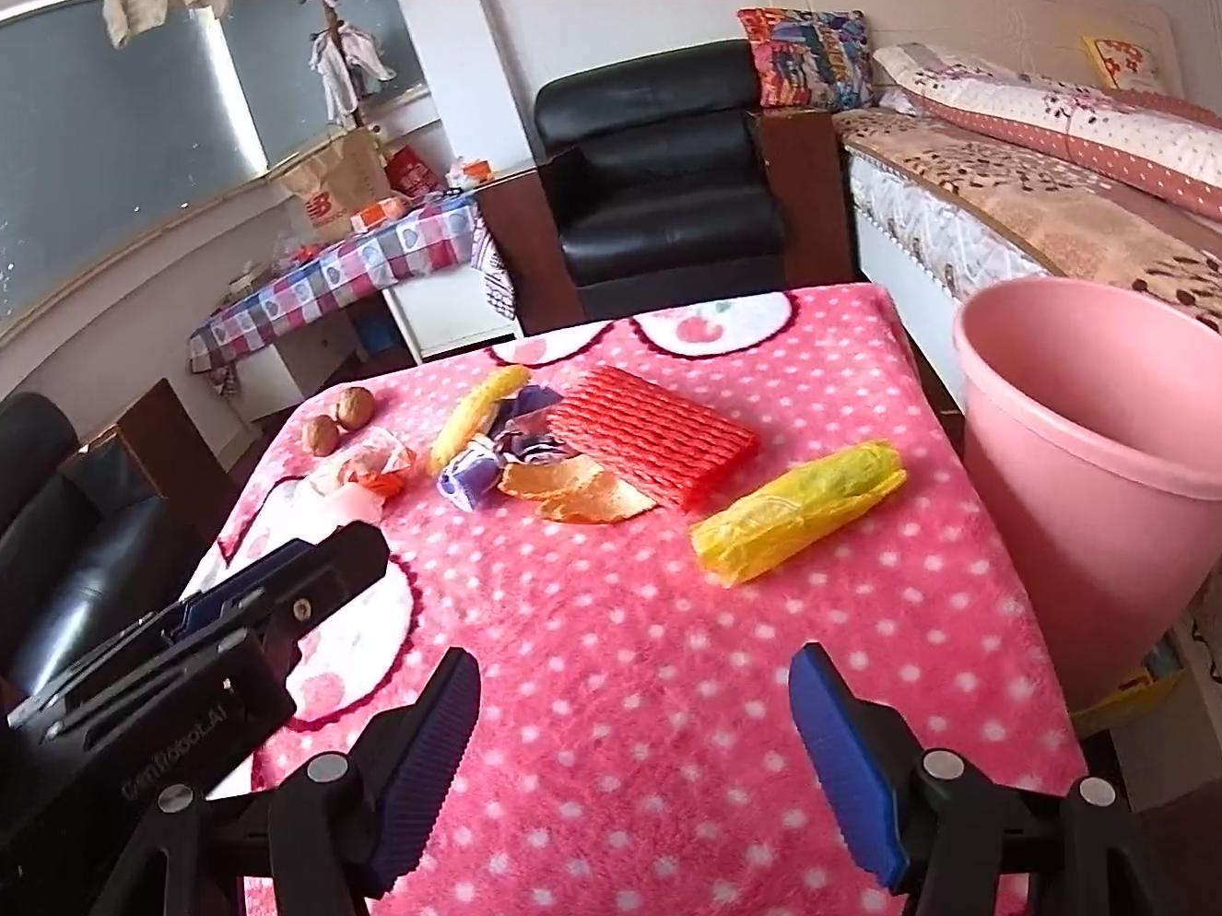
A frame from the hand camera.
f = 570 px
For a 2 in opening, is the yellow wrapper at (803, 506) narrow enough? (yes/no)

yes

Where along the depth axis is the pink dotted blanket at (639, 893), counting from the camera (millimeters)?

About 145 mm.

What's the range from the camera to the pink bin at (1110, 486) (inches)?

Looks like 7.2 in.

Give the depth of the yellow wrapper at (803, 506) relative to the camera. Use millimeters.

222 mm.

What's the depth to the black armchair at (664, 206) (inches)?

The black armchair at (664, 206) sits about 51.2 in away.

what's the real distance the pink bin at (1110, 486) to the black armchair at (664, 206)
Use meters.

The distance is about 1.361 m.

